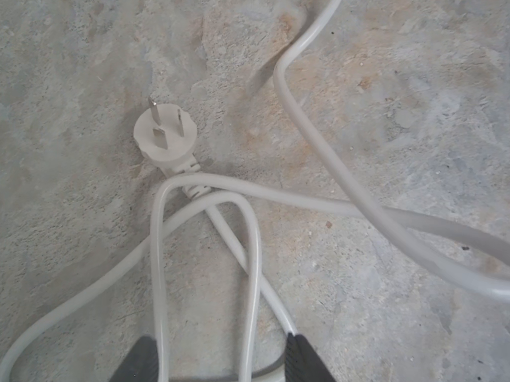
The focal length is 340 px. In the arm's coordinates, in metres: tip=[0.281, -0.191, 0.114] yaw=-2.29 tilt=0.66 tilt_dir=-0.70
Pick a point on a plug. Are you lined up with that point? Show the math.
Plug: at (165, 129)
Where the gripper would land if lowered vertically: (228, 283)
Gap right in the picture ≈ -0.037 m
Gap up in the picture ≈ 0.085 m
Picture right, in the arm's axes = (cos(yaw), sin(yaw)) = (cos(-2.29), sin(-2.29)) = (-0.659, -0.752)
Picture up, in the arm's axes = (-sin(yaw), cos(yaw)) = (0.752, -0.659)
Move = gap right × picture right + gap up × picture up = -0.037 × (-0.659, -0.752) + 0.085 × (0.752, -0.659) = (0.088, -0.028) m
New position = tip + move = (0.281, -0.191) + (0.088, -0.028) = (0.369, -0.219) m
Distance to move = √(0.088² + (-0.028)²) = 0.092 m
Lined up (within 0.02 m)? 0.092 ≥ 0.02, so no
